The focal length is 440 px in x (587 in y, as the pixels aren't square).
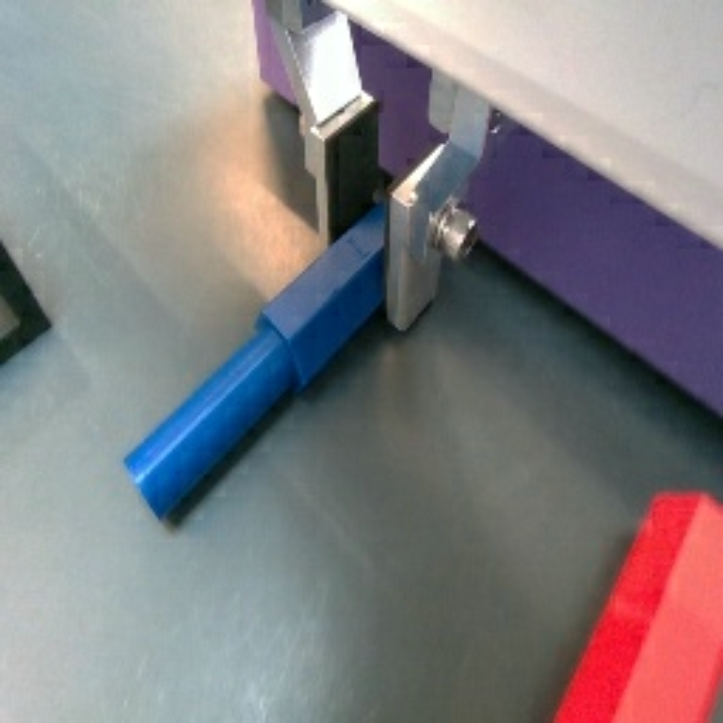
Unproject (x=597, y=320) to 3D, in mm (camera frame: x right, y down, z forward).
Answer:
(79, -10, 141)

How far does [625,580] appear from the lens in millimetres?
101

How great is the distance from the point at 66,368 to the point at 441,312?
4.76 inches

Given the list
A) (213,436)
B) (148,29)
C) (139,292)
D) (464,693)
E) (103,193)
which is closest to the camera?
(464,693)

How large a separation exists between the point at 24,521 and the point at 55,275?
0.069 metres

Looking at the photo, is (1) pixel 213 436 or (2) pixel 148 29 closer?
(1) pixel 213 436

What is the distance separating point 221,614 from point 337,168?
103mm

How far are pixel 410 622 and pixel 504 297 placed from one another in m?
0.089

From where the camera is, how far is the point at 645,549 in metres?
0.102

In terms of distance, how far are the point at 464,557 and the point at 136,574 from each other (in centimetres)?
8.3

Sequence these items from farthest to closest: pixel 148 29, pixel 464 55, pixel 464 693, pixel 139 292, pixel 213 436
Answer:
pixel 148 29 > pixel 139 292 > pixel 213 436 > pixel 464 693 > pixel 464 55

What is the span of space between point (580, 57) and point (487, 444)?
0.274 feet

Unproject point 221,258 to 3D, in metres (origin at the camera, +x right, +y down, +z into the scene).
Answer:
(-0.048, -0.028, 0.159)

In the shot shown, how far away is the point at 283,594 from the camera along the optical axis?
4.25 inches

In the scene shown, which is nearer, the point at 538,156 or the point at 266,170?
the point at 538,156

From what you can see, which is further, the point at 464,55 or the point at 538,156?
the point at 538,156

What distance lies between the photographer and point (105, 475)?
0.120 m

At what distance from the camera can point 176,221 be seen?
0.547ft

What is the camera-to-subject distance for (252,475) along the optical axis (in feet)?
0.399

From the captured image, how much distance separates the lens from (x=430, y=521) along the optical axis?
0.385 ft

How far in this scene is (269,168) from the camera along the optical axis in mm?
183

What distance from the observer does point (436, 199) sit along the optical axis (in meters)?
0.119

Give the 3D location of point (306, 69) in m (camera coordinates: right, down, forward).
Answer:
(-0.014, -0.064, 0.127)
